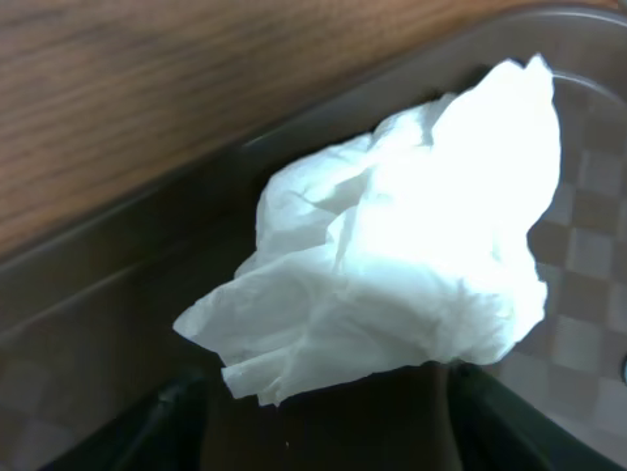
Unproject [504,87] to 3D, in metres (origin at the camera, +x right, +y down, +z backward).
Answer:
(0.048, -0.037, -0.103)

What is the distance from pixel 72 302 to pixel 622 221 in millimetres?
157

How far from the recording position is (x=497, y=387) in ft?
0.256

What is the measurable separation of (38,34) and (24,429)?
0.411 feet

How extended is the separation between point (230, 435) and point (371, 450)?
0.036 meters

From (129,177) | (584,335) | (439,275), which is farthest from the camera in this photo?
(129,177)

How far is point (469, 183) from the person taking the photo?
9.4 cm

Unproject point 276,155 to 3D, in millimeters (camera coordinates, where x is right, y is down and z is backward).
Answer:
(-10, -23, -121)

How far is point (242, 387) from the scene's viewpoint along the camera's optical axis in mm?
96

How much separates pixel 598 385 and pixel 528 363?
1.8cm

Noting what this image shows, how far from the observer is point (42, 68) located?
14.3 cm

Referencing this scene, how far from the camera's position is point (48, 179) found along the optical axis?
0.432 feet

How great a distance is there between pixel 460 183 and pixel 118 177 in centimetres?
9.9

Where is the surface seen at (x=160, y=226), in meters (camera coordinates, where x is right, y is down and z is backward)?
(-0.043, -0.002, -0.121)

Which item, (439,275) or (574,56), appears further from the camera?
(574,56)

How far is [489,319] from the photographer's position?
88 mm

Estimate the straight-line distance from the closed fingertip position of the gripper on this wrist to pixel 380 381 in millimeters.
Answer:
21

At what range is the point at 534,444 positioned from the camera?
0.059 metres

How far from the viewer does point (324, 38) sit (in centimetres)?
13.9

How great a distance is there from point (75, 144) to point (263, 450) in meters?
0.107

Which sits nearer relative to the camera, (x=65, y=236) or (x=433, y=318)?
(x=433, y=318)

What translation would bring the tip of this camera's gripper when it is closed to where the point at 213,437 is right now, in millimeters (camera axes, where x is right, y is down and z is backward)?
(-28, 18, -14)

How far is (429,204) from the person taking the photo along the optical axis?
9.1 centimetres

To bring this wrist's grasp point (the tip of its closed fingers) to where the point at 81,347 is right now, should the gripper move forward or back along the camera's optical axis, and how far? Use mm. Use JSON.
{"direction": "forward", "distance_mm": 22}

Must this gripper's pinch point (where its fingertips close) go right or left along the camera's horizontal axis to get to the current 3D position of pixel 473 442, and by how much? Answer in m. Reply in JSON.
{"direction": "right", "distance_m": 0.028}

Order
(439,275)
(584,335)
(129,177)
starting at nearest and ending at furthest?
(439,275), (584,335), (129,177)
